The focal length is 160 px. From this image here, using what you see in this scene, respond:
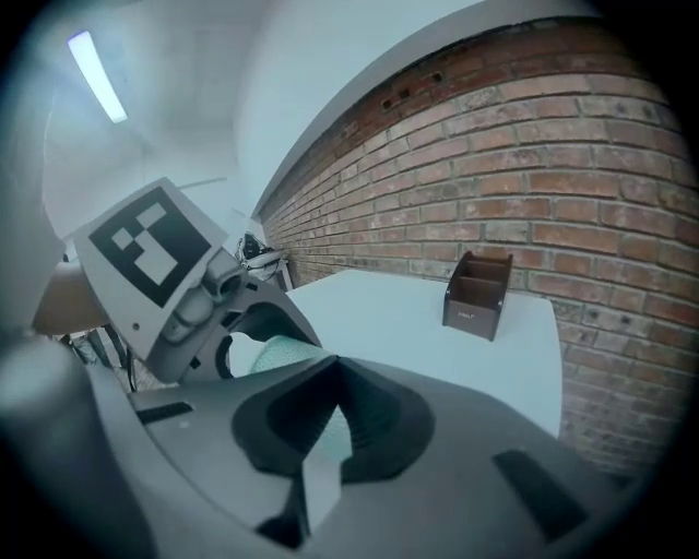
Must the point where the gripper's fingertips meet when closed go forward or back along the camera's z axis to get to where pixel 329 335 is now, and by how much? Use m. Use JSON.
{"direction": "forward", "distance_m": 0.251}

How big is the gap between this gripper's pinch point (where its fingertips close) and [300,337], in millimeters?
79

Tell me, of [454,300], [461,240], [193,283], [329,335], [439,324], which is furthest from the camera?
[461,240]

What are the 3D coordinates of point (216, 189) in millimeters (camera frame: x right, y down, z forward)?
(-1796, -1234, 1794)

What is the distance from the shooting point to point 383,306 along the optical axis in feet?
1.419

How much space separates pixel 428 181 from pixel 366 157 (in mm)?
275

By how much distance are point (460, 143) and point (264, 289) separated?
0.544 m

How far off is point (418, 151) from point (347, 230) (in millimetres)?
455

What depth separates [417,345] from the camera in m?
0.271

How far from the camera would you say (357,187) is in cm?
63.6

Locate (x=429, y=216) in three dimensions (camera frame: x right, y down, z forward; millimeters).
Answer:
(257, -186, 455)

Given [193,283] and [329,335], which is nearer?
[193,283]

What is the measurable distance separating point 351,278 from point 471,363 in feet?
1.780

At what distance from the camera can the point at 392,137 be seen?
0.438 metres

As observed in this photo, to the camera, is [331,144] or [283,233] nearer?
[331,144]

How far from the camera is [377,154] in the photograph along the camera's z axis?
20.06 inches

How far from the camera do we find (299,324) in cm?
16.7

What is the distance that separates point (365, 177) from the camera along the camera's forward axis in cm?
59.0

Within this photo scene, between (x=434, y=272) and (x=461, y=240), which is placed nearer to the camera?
(x=461, y=240)

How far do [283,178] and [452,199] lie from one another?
1.157 m

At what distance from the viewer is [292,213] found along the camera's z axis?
48.23 inches

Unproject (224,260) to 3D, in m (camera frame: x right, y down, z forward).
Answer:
(-0.082, -0.012, 0.097)

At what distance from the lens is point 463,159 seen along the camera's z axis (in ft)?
1.051

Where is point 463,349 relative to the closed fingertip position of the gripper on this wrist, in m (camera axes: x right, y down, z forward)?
(0.203, 0.067, 0.121)

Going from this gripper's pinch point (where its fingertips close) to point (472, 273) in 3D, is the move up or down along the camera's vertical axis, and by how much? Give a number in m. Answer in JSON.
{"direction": "up", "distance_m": 0.062}

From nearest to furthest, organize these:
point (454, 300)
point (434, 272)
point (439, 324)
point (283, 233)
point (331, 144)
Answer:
1. point (454, 300)
2. point (439, 324)
3. point (434, 272)
4. point (331, 144)
5. point (283, 233)

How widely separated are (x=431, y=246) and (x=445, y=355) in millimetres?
355
